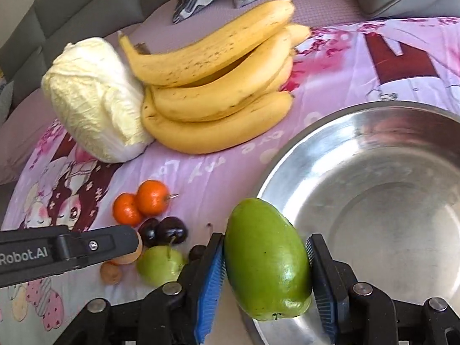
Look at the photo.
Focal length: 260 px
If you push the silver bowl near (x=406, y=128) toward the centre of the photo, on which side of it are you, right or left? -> Right
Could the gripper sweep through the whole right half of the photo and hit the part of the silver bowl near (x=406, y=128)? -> Yes
